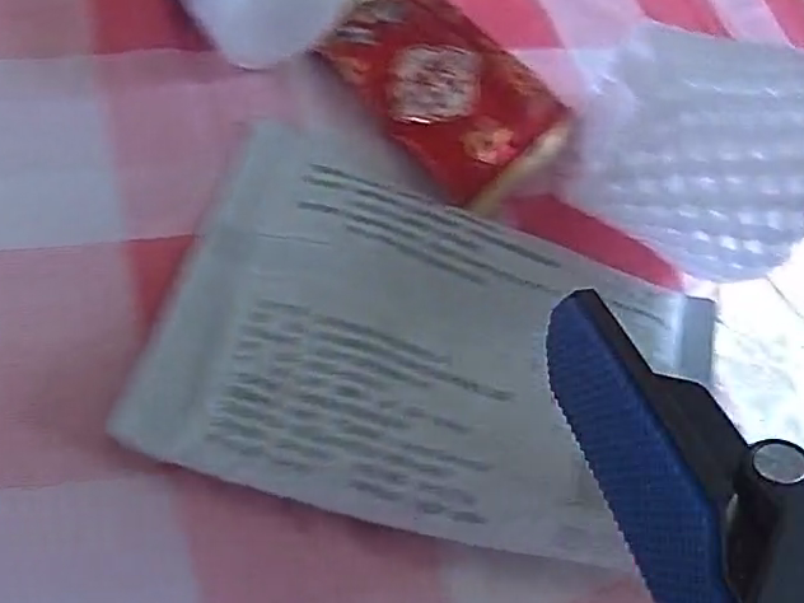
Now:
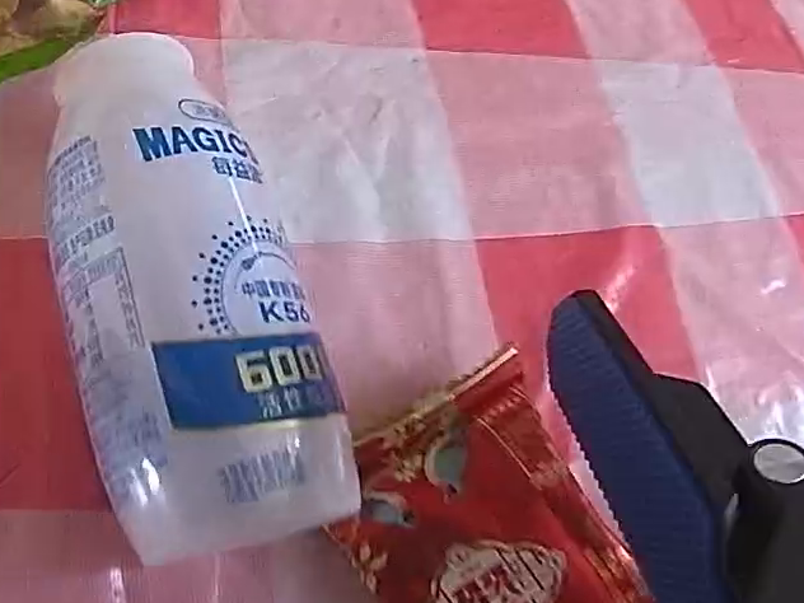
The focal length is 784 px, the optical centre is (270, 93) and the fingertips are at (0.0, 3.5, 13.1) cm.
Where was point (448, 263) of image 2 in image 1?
out of view
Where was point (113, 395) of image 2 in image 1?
out of view
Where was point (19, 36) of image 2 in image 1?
out of view
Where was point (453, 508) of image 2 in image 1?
[401, 33]
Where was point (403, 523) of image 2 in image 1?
[371, 42]
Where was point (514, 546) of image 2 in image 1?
[444, 49]
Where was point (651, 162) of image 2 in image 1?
out of view
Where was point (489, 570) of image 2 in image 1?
[431, 64]
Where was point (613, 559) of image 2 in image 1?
[510, 60]
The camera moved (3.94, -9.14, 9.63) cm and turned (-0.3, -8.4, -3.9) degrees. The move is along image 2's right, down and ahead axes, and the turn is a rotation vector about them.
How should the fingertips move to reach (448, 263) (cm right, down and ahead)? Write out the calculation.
In image 1: out of view, so can't triangulate
Estimated depth: about 17.5 cm
Right of the camera: about 4.1 cm
Down from the camera: about 3.9 cm
Offset = (right, down, depth) - fingertips = (4.1, 3.9, 17.5) - (0.0, 3.5, 13.1) = (4.1, 0.4, 4.4) cm
Between the fingers? no
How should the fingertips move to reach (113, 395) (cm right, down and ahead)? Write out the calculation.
In image 1: out of view, so can't triangulate
Estimated depth: about 11.1 cm
Right of the camera: about -2.4 cm
Down from the camera: about 4.6 cm
Offset = (right, down, depth) - fingertips = (-2.4, 4.6, 11.1) - (0.0, 3.5, 13.1) = (-2.4, 1.1, -2.0) cm
Between the fingers? maybe
